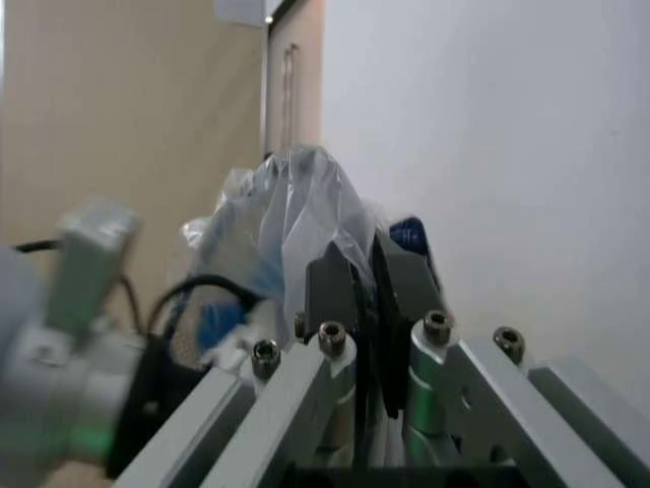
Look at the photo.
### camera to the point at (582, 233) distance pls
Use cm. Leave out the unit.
41

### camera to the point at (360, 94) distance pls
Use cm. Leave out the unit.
79

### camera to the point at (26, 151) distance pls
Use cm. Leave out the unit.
168

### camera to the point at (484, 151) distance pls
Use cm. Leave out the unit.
53

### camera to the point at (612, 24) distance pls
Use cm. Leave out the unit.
39

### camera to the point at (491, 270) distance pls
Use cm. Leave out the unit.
51

